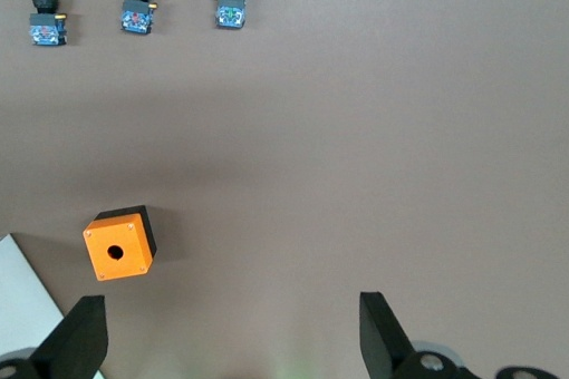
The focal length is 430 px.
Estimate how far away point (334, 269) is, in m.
0.664
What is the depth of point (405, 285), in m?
0.673
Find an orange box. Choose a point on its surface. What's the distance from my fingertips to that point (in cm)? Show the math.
Where the fingertips would meet: pixel (233, 301), depth ≈ 16.4 cm
Orange box: pixel (121, 245), depth ≈ 57.9 cm
Forward = object depth − fingertip depth = 57.9 − 16.4 = 41.5 cm
Right of the fingertips ≈ -17.8 cm
Down from the fingertips ≈ 7.7 cm
Straight-line distance = √(forward² + right² + down²) = √(41.5² + (-17.8)² + 7.7²) = 45.8 cm
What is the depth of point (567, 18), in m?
0.571
